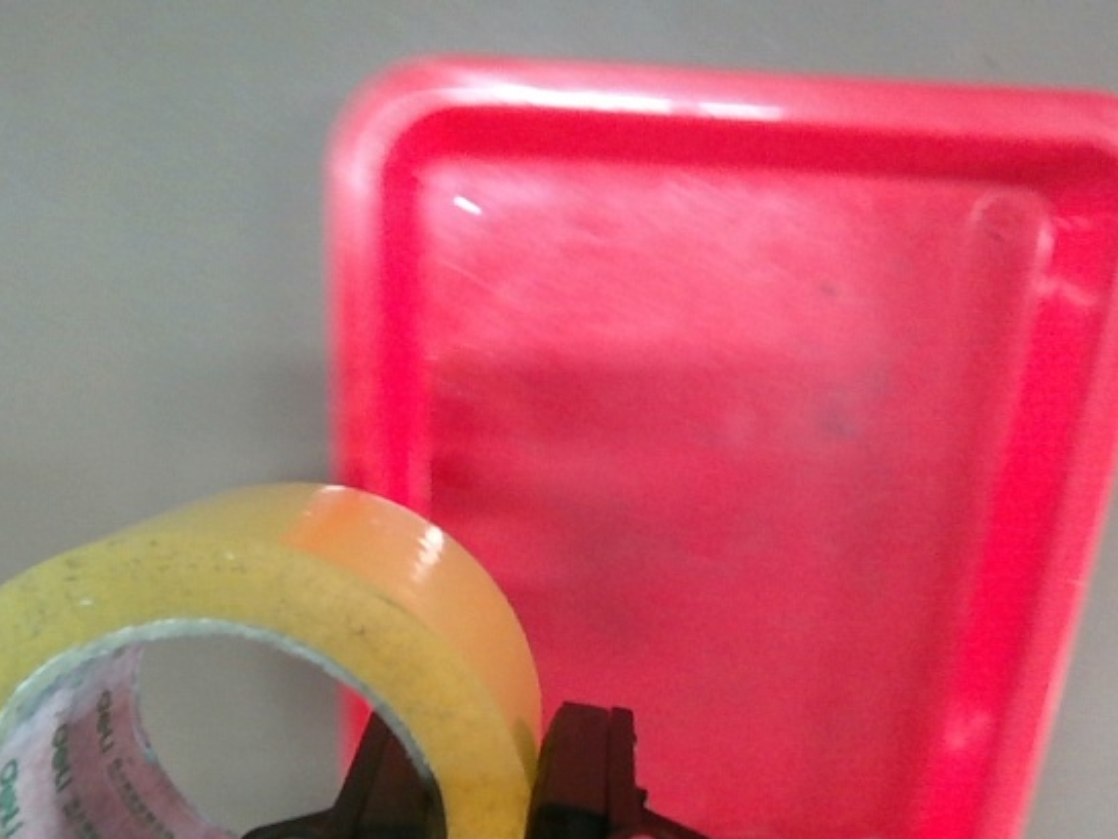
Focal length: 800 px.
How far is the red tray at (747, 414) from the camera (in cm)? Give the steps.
Actual span ≈ 26.9 cm
Edges: (332, 344), (1097, 540)
Span in the image = sqrt((1097 - 332)^2 + (540 - 344)^2) = 790 px
Depth = focal length * actual span / span in the image = 800 * 26.9 / 790 = 27.2 cm
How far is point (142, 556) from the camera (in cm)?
11.9
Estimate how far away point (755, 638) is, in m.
0.32
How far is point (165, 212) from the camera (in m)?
0.27
